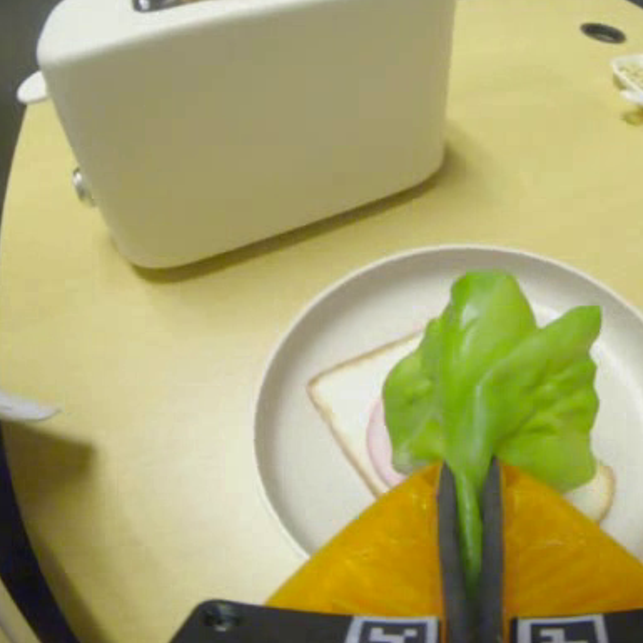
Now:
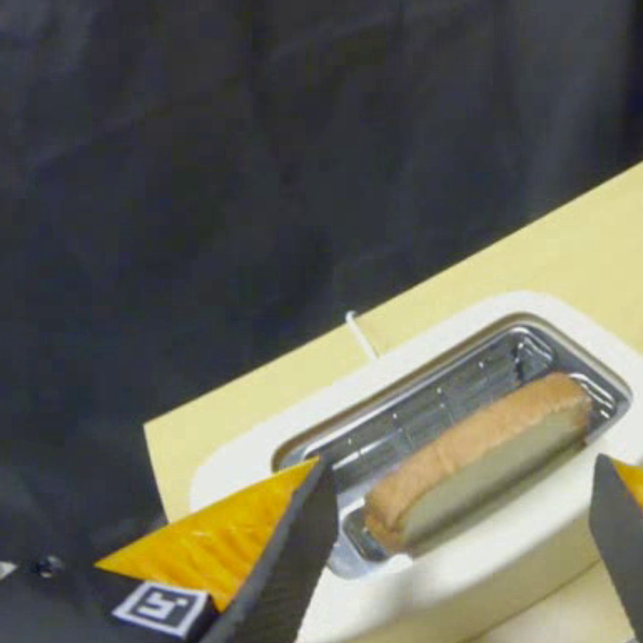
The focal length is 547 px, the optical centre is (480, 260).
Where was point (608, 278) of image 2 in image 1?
[472, 46]
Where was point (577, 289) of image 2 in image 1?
hidden
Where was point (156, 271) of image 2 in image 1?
hidden
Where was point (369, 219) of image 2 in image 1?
hidden
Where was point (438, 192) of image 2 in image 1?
out of view
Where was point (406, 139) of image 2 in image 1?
out of view
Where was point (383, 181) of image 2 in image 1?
out of view
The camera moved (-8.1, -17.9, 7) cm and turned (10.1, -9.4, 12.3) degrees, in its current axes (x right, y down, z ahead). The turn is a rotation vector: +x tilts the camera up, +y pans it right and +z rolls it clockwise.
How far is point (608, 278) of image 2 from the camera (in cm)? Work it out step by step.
Same point in image 1: (472, 46)
Lens distortion: too large to triangulate
Estimated depth ≈ 49.2 cm
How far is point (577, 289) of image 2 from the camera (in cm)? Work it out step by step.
Same point in image 1: hidden, so can't triangulate
Estimated depth ≈ 48.5 cm
